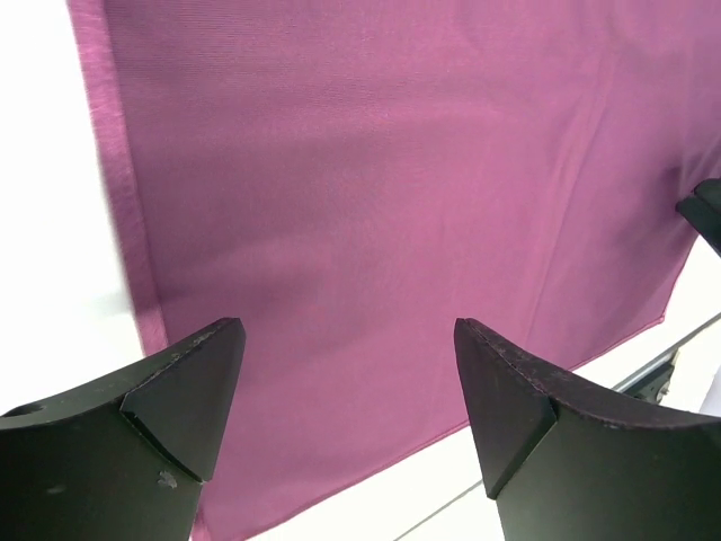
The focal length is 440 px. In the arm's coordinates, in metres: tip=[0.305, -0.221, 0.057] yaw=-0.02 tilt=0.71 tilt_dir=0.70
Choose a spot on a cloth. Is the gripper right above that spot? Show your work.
Cloth: pixel (349, 177)
Spot straight below the gripper: (286, 272)
Error right in the image ≈ 0.031 m
Error up in the image ≈ 0.037 m
Image right, in the arm's axes = (cos(yaw), sin(yaw)) = (cos(-0.02), sin(-0.02)) = (1.000, -0.020)
Image up, in the arm's axes = (-sin(yaw), cos(yaw)) = (0.020, 1.000)
Move = error right × image right + error up × image up = 0.031 × (1.000, -0.020) + 0.037 × (0.020, 1.000) = (0.032, 0.036) m
Goal = tip + move = (0.305, -0.221) + (0.032, 0.036) = (0.337, -0.185) m
Length of the move = √(0.032² + 0.036²) = 0.048 m
Lined up (within 0.02 m)? 0.048 ≥ 0.02, so no
